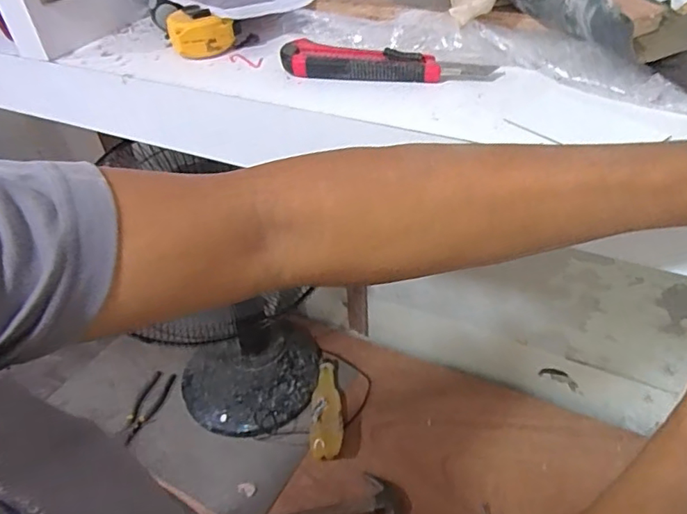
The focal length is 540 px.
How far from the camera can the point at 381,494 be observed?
940 mm

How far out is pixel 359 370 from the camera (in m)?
1.177

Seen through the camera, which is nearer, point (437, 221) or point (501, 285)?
point (437, 221)

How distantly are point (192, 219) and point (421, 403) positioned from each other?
89.7cm

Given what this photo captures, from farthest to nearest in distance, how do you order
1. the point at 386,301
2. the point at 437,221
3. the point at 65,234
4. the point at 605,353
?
the point at 386,301 → the point at 605,353 → the point at 437,221 → the point at 65,234

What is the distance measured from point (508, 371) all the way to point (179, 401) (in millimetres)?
688

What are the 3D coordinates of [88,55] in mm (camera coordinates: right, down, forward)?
(-253, -201, 538)

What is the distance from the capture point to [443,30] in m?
0.449

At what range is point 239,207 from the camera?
0.964 ft

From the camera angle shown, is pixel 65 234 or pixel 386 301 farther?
pixel 386 301

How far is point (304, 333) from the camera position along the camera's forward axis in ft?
4.065

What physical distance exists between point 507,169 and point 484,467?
82.0 centimetres

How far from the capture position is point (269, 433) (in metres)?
1.068

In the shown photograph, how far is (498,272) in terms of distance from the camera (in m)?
0.944

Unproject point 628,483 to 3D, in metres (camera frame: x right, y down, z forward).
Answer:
(0.167, 0.132, 0.317)

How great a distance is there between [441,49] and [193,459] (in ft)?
2.975

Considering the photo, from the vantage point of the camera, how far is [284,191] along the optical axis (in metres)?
0.297

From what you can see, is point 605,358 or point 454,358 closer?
point 605,358

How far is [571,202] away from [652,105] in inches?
6.31

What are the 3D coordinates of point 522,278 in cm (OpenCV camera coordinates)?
(30.8, 3.8, 93.2)

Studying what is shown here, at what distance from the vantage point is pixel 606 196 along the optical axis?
0.275 meters

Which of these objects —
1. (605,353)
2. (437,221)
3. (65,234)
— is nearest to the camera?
(65,234)

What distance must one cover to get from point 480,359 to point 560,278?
11.39 inches
